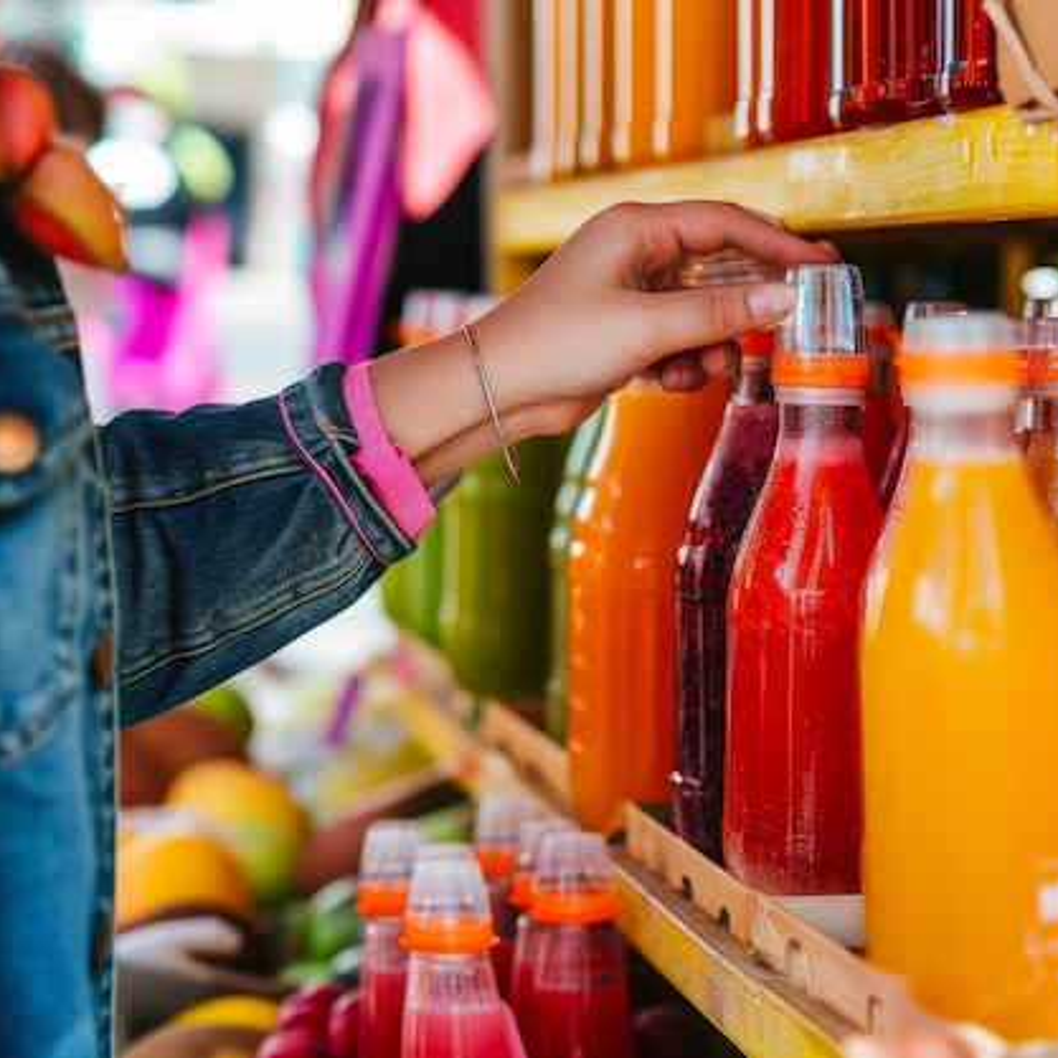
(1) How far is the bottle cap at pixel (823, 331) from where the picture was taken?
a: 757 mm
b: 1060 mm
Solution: b: 1060 mm
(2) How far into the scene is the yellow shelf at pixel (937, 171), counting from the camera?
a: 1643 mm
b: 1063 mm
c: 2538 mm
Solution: b: 1063 mm
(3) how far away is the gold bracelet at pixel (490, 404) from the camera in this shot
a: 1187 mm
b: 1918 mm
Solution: a: 1187 mm
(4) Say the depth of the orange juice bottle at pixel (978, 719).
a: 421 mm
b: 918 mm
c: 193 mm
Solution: b: 918 mm
